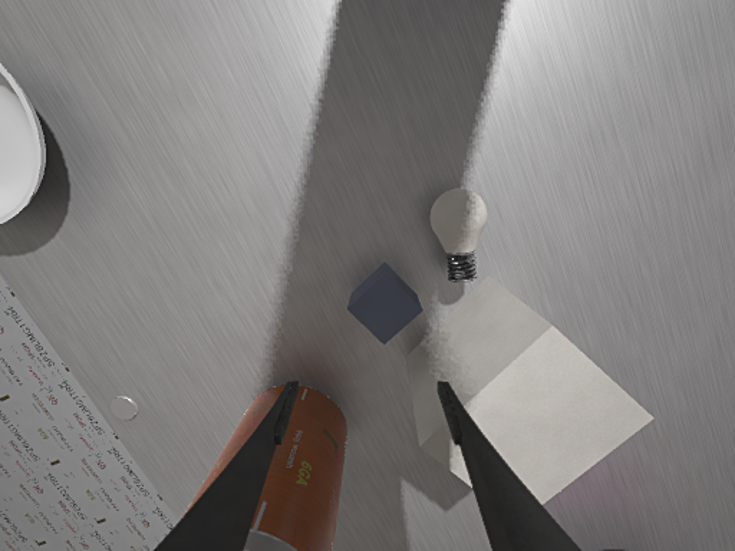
Report the depth value at the block located at (384, 303).
a: 3.6 centimetres
b: 6.3 centimetres
c: 10.9 centimetres
d: 18.8 centimetres
d
The coin located at (124, 408) or the surface at (455, 20): which one is farther away from the camera?
a: the coin located at (124, 408)
b: the surface at (455, 20)
a
Need to know if the can located at (295, 474) is further from the camera than the surface at (38, 405).
a: Yes
b: No
b
Which has the lower depth value, the surface at (501, 329) or the surface at (329, 181)?
a: the surface at (329, 181)
b: the surface at (501, 329)
b
Please tell me the depth of the bulb located at (460, 230) as seen from the camera.
a: 8.8 centimetres
b: 17.7 centimetres
c: 4.4 centimetres
b
does the surface at (498, 145) exceed 30 centimetres in distance from the camera
a: Yes
b: No
b
Between the can located at (295, 474) and the bulb located at (460, 230), how far is it?
a: 14.6 centimetres
b: 21.5 centimetres
c: 10.0 centimetres
d: 6.8 centimetres
a
What's the length of the vector from the surface at (691, 191) to the coin located at (124, 408)?
a: 68.9 centimetres
b: 12.7 centimetres
c: 22.3 centimetres
d: 39.2 centimetres
d
